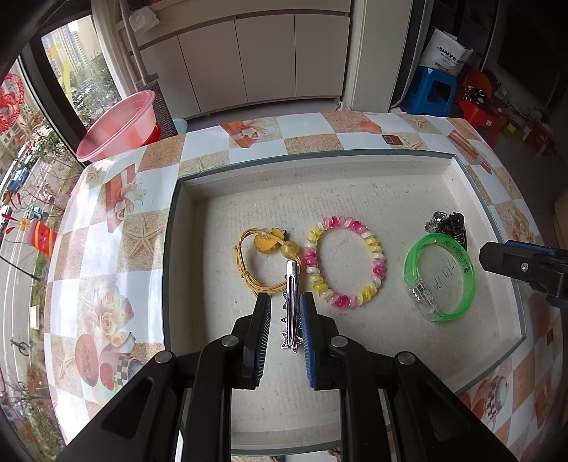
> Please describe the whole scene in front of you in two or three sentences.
A shallow tray with a dark rim sits on a table covered with a patterned cloth, holding a few small accessories such as a beaded loop, a green band and a shiny metallic clip. My dark gripper reaches in from the bottom of the view. Behind the table are pale cabinet panels, with a window on the left and some stools on the right.
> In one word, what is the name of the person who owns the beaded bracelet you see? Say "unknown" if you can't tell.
Unknown
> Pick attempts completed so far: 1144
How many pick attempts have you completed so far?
I have completed 1144 pick attempts so far.
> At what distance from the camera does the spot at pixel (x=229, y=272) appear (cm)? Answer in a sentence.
The spot at pixel (x=229, y=272) is at a depth of 16.6 cm.
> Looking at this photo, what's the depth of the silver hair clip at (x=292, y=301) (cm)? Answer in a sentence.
The silver hair clip at (x=292, y=301) has a depth from the camera of 14.7 cm.
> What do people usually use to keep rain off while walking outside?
An umbrella or raincoat
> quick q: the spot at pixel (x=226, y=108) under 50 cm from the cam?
no
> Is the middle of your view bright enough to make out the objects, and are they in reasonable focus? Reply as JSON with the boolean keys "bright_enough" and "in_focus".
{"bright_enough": true, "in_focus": true}
